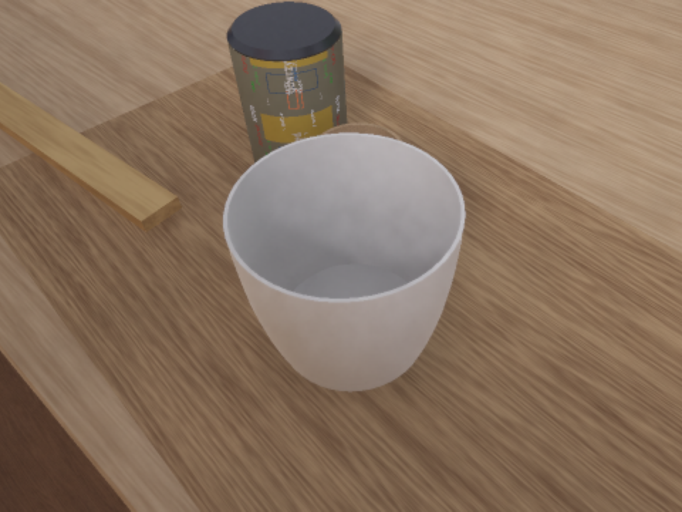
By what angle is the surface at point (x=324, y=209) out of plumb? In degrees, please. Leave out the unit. 6
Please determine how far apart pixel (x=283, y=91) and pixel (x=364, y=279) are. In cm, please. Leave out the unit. 12.9
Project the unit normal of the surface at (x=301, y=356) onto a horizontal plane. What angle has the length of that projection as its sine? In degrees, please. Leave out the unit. 82
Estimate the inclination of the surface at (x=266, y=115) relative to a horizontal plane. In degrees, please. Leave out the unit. 90
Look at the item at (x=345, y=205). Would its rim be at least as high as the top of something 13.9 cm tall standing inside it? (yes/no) no
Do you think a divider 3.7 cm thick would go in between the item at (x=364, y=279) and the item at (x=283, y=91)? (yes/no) yes
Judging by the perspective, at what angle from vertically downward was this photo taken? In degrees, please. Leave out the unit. 41
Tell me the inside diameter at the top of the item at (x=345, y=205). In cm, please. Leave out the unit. 10.9
